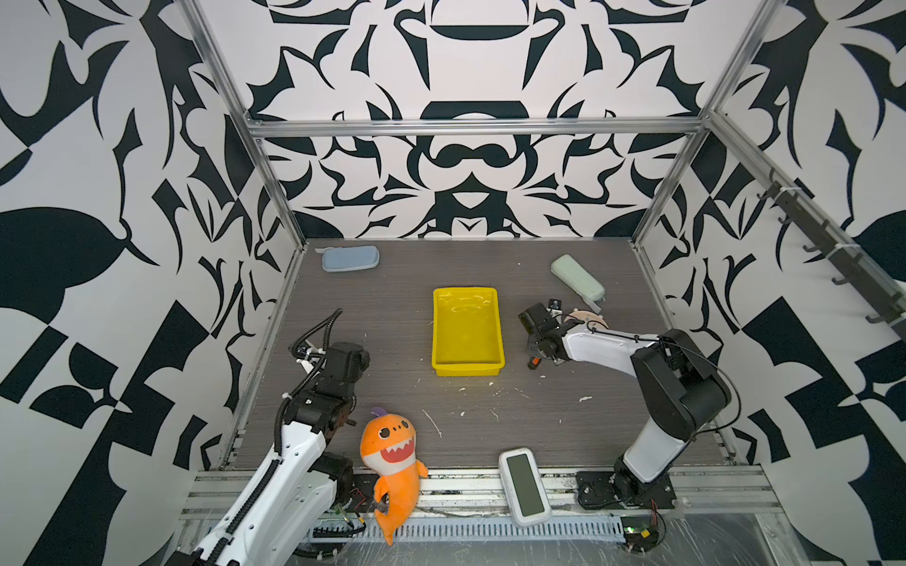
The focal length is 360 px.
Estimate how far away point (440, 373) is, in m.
0.913
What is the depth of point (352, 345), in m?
0.662
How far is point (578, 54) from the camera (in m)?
0.833
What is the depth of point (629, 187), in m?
1.122
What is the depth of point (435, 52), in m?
0.827
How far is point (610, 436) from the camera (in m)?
0.830
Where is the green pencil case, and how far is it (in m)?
(586, 286), 1.085 m
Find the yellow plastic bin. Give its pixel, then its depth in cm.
(467, 339), 100.4 cm
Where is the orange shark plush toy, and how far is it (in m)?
(388, 444), 0.734 m
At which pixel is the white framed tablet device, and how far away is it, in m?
(525, 491), 0.714 m
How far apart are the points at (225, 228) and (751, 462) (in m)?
1.361
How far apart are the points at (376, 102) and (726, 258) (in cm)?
96.2
